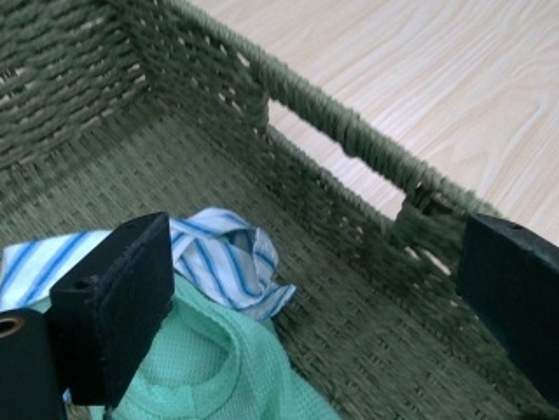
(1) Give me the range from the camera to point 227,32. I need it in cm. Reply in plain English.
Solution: I'd say 16.3 centimeters.
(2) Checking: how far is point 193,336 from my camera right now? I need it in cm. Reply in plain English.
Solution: Around 20.1 centimeters.
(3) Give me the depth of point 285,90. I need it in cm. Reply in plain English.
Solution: 15.2 centimeters or so.
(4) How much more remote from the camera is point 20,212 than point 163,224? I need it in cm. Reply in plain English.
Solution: Approximately 16.5 centimeters.
